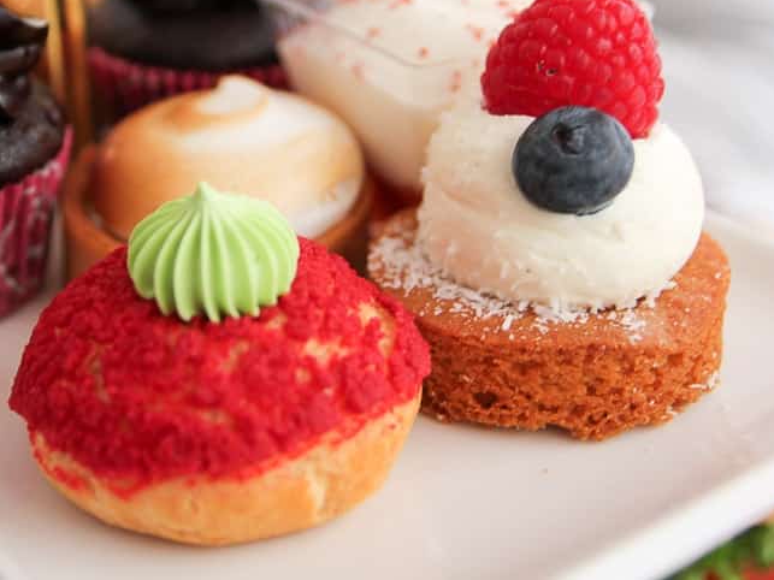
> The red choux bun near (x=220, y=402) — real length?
4.7 cm.
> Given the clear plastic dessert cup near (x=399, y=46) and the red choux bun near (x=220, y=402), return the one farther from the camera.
The clear plastic dessert cup.
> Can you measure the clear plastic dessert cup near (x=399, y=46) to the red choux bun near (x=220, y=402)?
7.3 cm.
